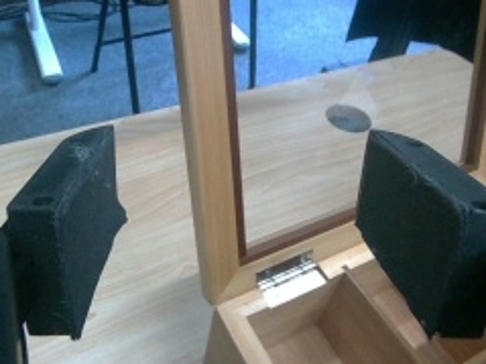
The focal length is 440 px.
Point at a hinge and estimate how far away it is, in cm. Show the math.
Position in the image: (293, 277)
Endpoints: (283, 263), (298, 296)
Size in the image = √((298 - 283)² + (296 - 263)²) = 36 px
Physical size ≈ 1.9 cm
Distance from the camera = focal length × physical size / size in the image = 440 × 1.9 / 36 = 23.2 cm
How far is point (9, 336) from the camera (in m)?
0.051
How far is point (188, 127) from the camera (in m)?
0.197
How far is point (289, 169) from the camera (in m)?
0.237
